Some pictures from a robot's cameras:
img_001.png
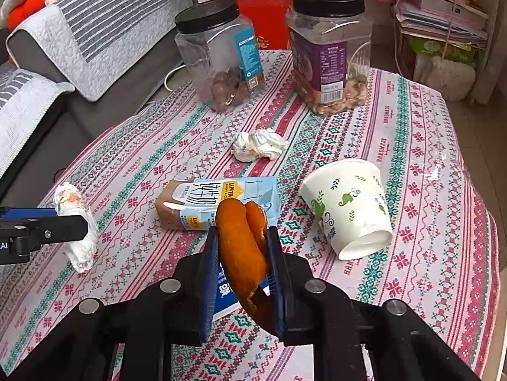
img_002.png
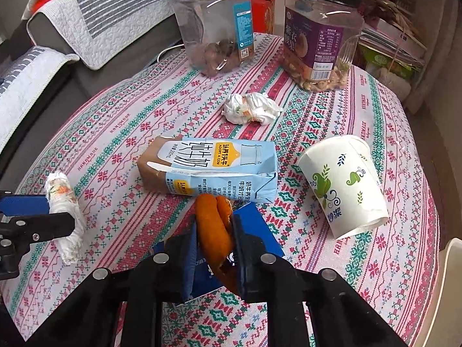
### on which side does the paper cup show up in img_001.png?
right

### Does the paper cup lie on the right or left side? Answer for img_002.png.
right

